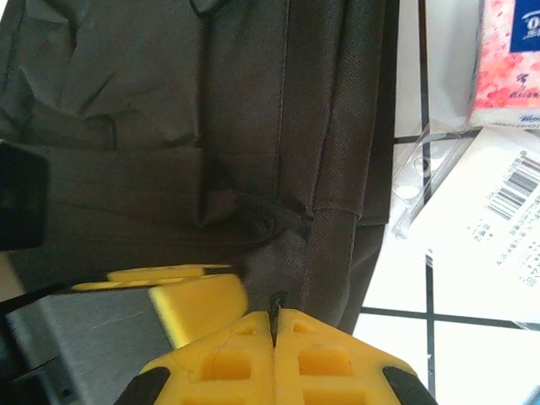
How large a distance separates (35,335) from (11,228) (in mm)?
56

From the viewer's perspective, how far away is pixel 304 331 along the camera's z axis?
78mm

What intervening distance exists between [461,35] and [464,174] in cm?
7.8

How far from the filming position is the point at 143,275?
0.154 meters

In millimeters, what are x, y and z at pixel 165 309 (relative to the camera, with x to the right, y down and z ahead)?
(-34, 35, 111)

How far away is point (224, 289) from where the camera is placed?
0.436 ft

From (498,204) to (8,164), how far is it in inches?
8.85

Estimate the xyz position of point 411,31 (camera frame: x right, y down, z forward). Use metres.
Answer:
(0.083, -0.100, 0.200)

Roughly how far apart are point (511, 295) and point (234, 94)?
0.649ft

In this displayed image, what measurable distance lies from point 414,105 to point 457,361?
0.144m

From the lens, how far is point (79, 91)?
0.943ft

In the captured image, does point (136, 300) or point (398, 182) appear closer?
point (136, 300)

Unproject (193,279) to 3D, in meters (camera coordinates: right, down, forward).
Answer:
(-0.029, 0.029, 0.127)

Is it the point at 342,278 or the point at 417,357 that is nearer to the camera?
the point at 342,278

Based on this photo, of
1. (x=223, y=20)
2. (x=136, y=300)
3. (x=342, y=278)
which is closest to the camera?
(x=136, y=300)

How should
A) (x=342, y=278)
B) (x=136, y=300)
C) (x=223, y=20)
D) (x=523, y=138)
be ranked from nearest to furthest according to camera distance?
(x=136, y=300) → (x=342, y=278) → (x=523, y=138) → (x=223, y=20)

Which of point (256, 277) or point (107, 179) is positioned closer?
point (256, 277)

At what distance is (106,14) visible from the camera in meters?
0.288

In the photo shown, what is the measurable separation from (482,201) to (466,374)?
0.093 m

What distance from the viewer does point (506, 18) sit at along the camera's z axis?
0.506 feet

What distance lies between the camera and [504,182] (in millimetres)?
172

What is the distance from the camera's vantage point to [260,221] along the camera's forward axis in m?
0.208

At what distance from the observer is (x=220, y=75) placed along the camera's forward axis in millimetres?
239
